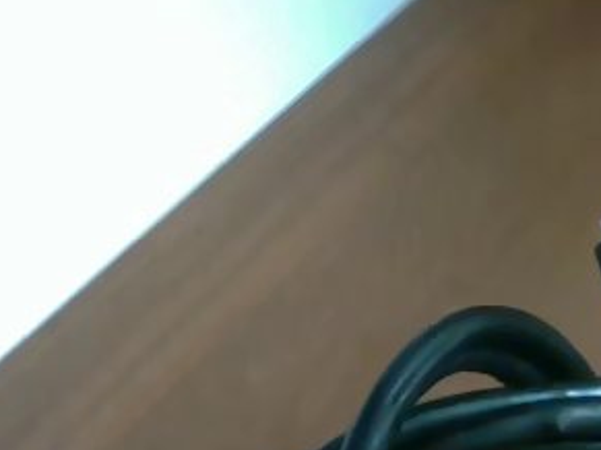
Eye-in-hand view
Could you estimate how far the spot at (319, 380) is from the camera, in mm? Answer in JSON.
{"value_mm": 427}

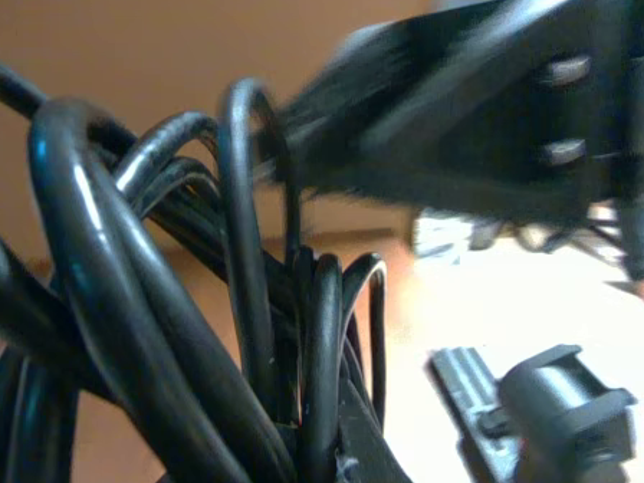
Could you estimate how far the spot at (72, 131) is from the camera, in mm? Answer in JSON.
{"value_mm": 65}

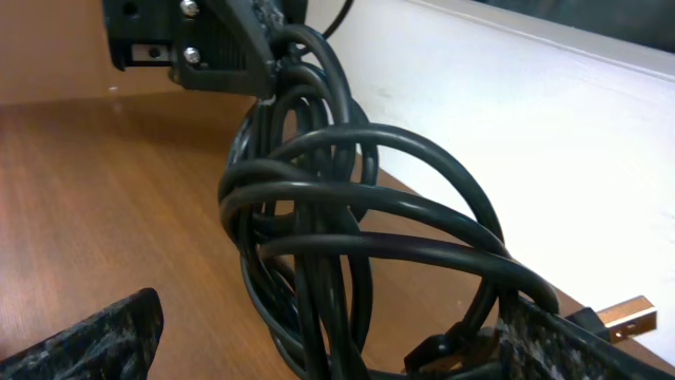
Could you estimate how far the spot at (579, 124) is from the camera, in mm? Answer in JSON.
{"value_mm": 529}

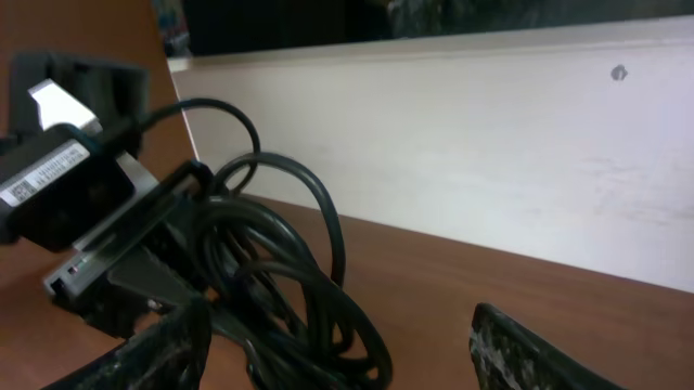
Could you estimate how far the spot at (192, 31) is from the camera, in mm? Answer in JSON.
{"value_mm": 977}

